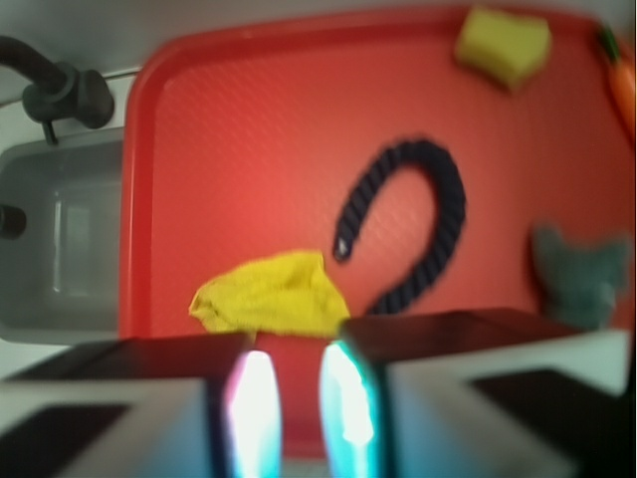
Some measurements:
yellow cloth (x, y):
<270, 300>
direct distance point <238, 67>–point <456, 263>:
22.3 centimeters.
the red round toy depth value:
No red round toy visible.
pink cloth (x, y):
No pink cloth visible.
point <375, 47> ↔ point <466, 195> distance:
13.1 centimeters.
